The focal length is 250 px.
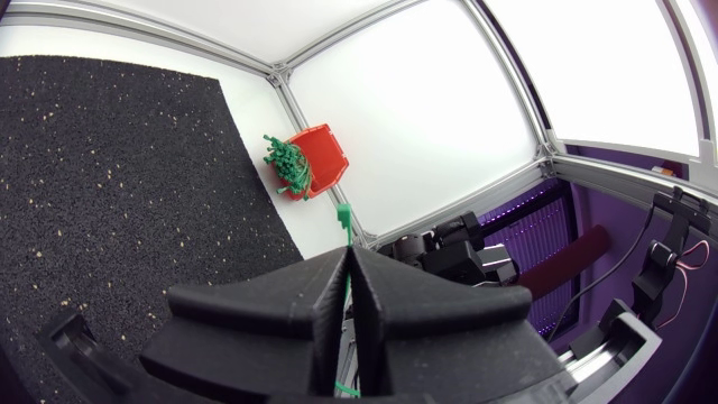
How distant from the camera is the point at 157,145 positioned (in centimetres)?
28.8

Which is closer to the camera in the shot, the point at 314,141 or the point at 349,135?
the point at 314,141

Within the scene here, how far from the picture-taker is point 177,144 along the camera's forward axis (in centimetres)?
32.9

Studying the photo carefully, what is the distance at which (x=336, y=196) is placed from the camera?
87.3cm

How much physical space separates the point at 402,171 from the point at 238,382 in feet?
2.768

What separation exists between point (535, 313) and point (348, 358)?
11.547 feet

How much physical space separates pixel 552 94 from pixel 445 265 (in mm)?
708

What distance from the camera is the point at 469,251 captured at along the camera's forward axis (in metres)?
0.226

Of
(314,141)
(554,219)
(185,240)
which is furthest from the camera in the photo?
(554,219)

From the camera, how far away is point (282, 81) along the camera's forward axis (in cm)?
82.4

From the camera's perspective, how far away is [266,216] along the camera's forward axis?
1.560 feet

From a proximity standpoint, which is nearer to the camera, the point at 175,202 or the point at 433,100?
the point at 175,202

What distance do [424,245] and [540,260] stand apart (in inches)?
125.37

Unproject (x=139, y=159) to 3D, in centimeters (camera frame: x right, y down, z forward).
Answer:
(-27.3, -3.0, 25.0)

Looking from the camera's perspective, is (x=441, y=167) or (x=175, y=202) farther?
(x=441, y=167)

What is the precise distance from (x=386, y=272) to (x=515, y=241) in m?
3.071

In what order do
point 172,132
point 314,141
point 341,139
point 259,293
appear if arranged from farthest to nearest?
point 341,139 > point 314,141 > point 172,132 > point 259,293

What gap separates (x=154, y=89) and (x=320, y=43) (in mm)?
619

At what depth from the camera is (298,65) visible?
0.841 metres

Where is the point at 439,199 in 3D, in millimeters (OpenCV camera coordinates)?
(311, 55, 834)

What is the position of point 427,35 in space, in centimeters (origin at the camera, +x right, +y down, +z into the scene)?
(27.2, -50.4, 73.4)

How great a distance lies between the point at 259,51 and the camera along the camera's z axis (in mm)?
680

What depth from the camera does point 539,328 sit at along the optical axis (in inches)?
95.80
